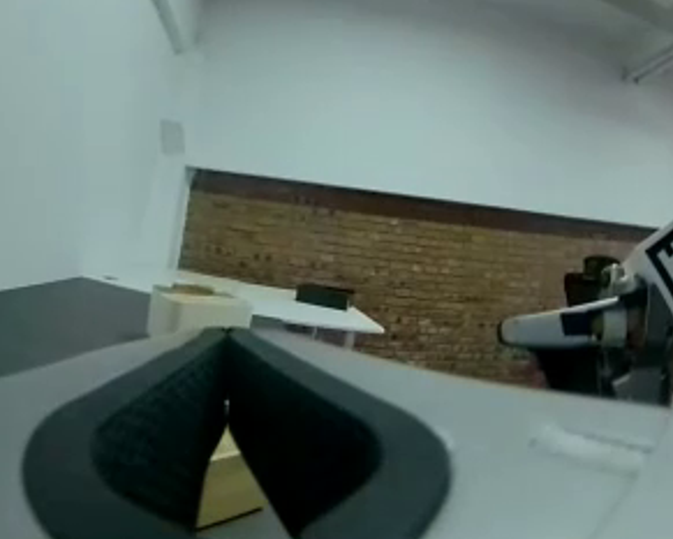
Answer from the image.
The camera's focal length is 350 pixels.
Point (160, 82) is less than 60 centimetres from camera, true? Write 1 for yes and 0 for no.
0
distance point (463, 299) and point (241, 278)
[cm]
approximately 147.4 centimetres
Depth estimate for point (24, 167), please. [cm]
approximately 64.6 centimetres
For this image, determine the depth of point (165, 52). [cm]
approximately 146.2 centimetres
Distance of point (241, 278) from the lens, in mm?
approximately 2151 millimetres
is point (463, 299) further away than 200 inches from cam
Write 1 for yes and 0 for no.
0
